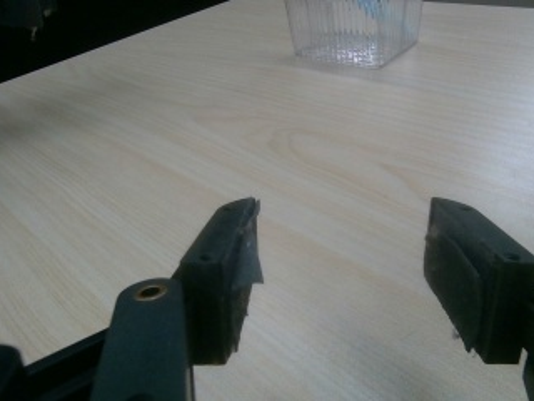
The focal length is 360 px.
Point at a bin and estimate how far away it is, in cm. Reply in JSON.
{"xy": [352, 30], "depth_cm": 30.6}
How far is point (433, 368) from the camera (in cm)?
12.4
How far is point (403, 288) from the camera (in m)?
0.150
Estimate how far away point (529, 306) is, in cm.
6.9
